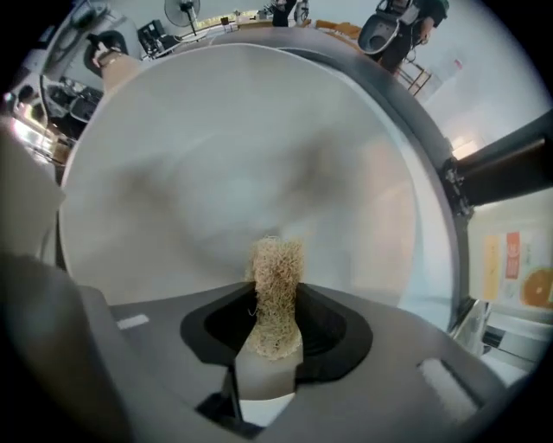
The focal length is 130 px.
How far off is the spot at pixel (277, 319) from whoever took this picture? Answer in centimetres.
9.4 cm

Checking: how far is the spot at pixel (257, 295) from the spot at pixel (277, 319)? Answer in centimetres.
2.8 cm

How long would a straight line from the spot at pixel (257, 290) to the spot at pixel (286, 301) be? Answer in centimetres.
2.6 cm

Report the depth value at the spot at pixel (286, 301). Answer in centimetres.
9.5 cm

